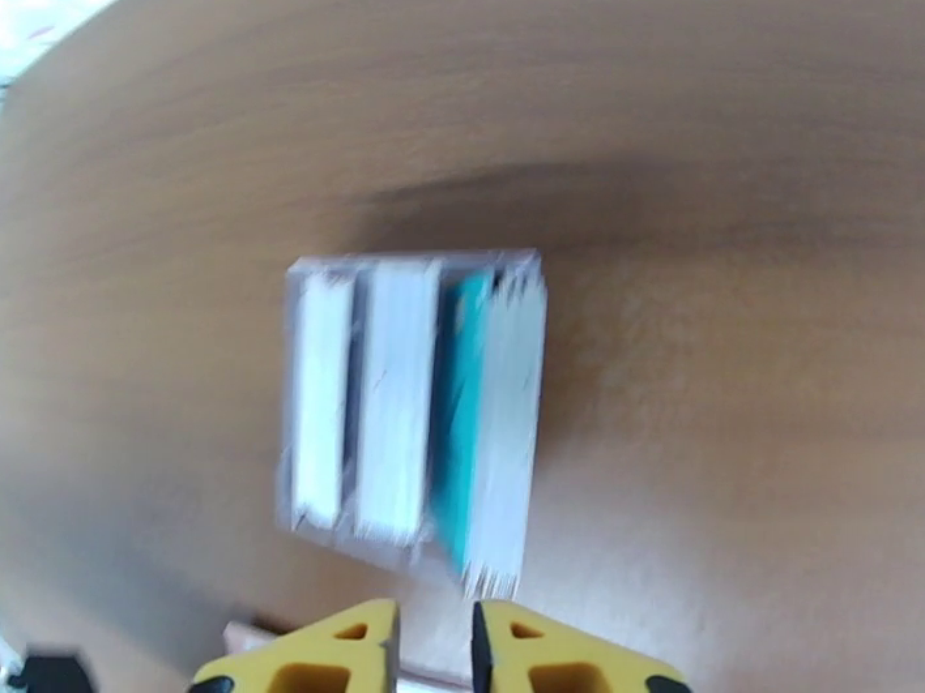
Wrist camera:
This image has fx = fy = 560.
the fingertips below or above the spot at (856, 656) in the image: above
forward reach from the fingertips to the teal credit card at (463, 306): 9.0 cm
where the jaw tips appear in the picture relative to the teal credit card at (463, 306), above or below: below
